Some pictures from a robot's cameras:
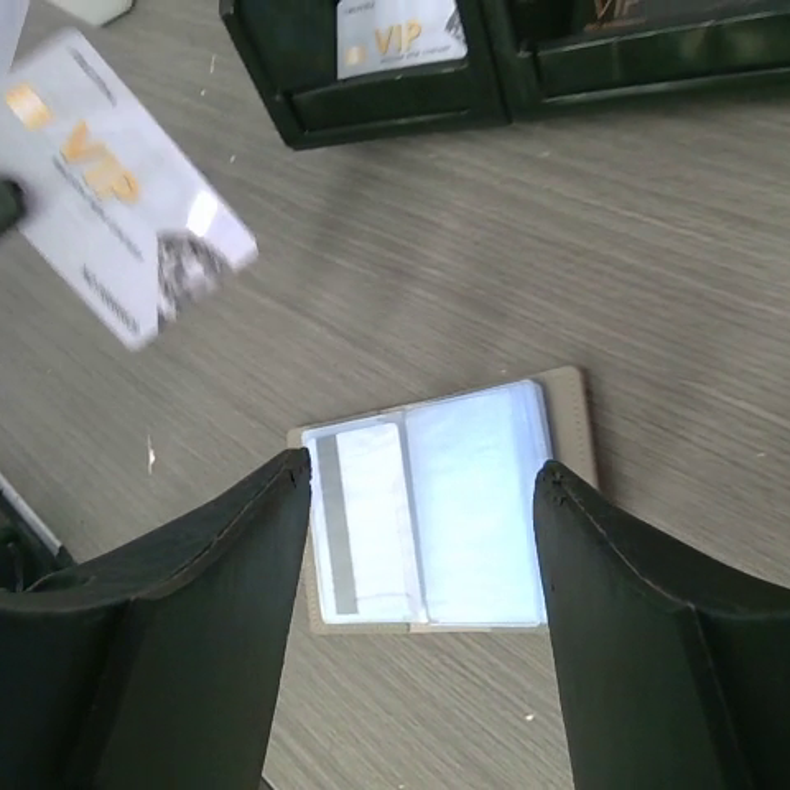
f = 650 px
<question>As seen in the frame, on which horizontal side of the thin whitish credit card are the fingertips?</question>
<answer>right</answer>
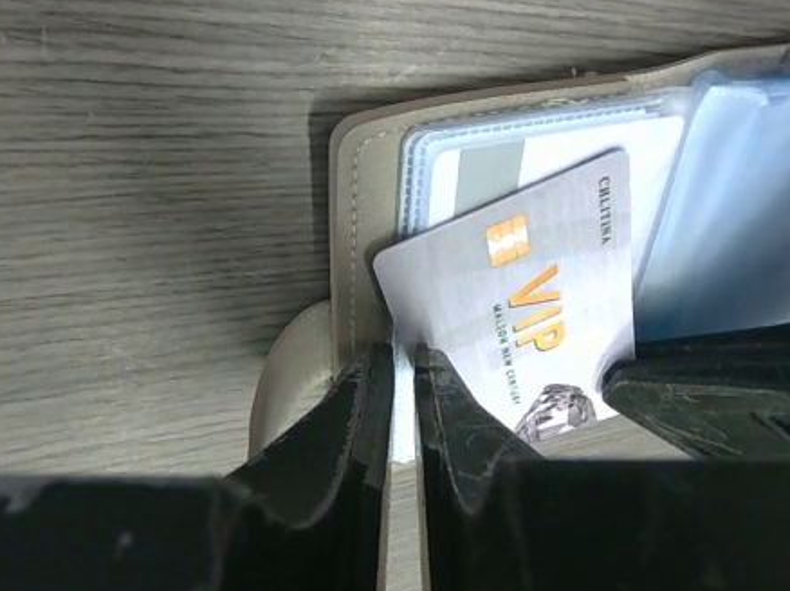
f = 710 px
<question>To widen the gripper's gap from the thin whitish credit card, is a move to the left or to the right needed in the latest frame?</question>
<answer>left</answer>
